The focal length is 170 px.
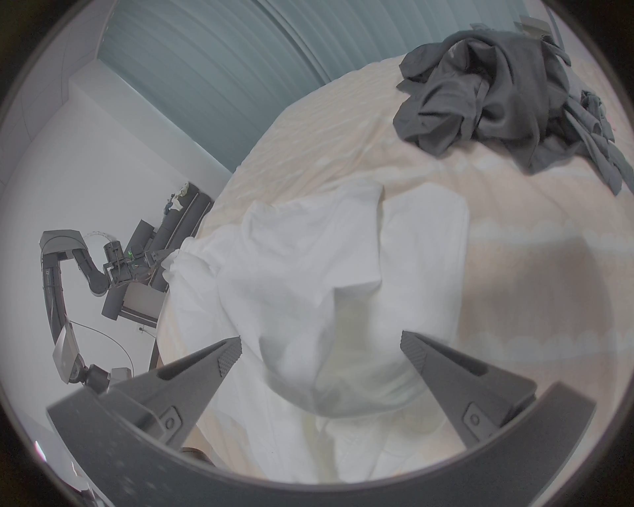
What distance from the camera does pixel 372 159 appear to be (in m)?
0.19

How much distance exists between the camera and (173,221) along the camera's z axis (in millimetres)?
1474

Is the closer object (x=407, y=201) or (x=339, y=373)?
(x=339, y=373)

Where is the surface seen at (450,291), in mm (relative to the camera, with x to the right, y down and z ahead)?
(86, 25, 91)

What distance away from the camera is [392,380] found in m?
0.09

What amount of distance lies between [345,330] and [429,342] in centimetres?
6.1

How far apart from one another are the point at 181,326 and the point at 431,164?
1.456 feet

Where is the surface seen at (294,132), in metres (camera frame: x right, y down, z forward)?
(-0.071, -0.376, 0.460)

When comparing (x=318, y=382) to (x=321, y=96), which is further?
(x=321, y=96)

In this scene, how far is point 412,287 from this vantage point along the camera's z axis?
0.352 feet

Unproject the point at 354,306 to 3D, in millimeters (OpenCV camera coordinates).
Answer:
(28, 40, 124)

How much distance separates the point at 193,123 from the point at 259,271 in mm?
2269

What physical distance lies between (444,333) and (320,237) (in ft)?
0.45

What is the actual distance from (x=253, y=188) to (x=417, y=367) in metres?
0.44

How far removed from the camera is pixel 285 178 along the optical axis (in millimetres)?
305

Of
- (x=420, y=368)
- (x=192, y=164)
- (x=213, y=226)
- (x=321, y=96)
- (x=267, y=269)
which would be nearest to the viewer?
(x=420, y=368)

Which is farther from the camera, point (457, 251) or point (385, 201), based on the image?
point (385, 201)

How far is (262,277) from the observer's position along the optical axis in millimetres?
178

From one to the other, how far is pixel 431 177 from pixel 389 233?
0.07 m

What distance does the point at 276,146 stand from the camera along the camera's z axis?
0.48 metres

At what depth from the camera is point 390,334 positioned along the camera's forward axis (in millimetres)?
100

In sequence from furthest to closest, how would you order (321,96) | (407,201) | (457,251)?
(321,96) > (407,201) > (457,251)

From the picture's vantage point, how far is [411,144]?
6.58 inches
